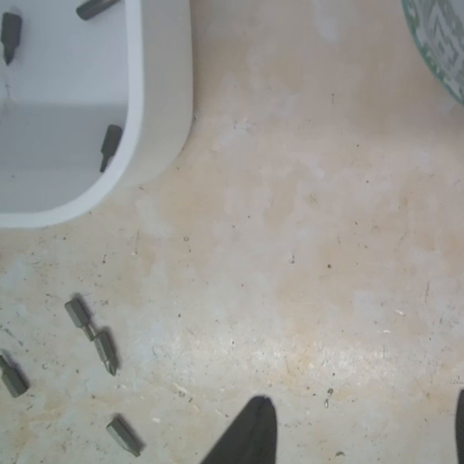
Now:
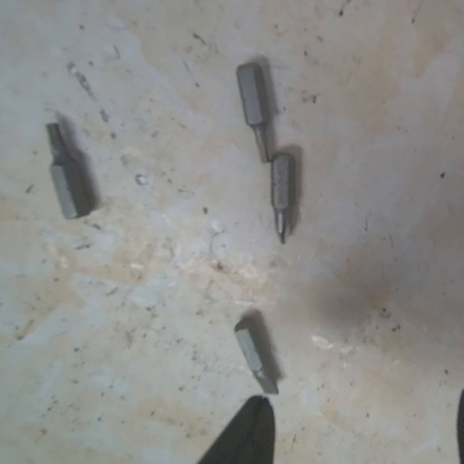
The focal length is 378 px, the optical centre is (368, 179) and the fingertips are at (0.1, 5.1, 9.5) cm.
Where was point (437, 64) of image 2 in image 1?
[154, 266]
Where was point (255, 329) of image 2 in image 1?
[119, 424]
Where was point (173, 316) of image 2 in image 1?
[80, 429]
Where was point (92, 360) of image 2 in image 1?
out of view
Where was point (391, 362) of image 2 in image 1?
[195, 419]
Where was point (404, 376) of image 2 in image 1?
[206, 425]
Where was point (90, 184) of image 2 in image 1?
[23, 377]
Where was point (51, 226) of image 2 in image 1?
[13, 402]
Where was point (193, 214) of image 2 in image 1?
[72, 374]
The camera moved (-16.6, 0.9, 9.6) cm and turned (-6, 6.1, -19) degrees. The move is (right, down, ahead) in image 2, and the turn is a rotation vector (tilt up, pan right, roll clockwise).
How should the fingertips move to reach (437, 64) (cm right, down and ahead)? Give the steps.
Same point in image 1: (154, 266)
Lens distortion: small
Without the rotation = (154, 266) rotated by (6, -6.1, 19) degrees = (88, 145)
Disparity in x = 88 − 437 = -349 px
Pixels from centre = 88 − 368 = -280 px
Depth = (focal length × move right − pixels from centre × move ahead) ÷ disparity = (378 × (-16.6) − (-280) × 9.6) ÷ (-349) = (-6274.8 − (-2688)) ÷ (-349) = -3586.8 ÷ (-349) = 10.3 cm
Right of the camera ≈ 1.9 cm
Down from the camera ≈ -2.9 cm
Offset = (right, down, depth) − fingertips = (1.9, -2.9, 10.3) − (0.1, 5.1, 9.5) = (1.8, -8.0, 0.8) cm
Between the fingers? no
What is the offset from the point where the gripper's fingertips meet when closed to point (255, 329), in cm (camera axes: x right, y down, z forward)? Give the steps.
Same point in image 1: (119, 424)
Lens distortion: small
Without the rotation = (119, 424) rotated by (6, -6.1, 19) degrees = (7, 289)
Disparity in x = 7 − 255 = -248 px
Pixels from centre = 7 − 368 = -361 px
Depth = (focal length × move right − pixels from centre × move ahead) ÷ disparity = (378 × (-16.6) − (-361) × 9.6) ÷ (-248) = (-6274.8 − (-3465.6)) ÷ (-248) = -2809.2 ÷ (-248) = 11.3 cm
Right of the camera ≈ -3.4 cm
Down from the camera ≈ 4.2 cm
Offset = (right, down, depth) − fingertips = (-3.4, 4.2, 11.3) − (0.1, 5.1, 9.5) = (-3.5, -0.9, 1.8) cm
Between the fingers? no
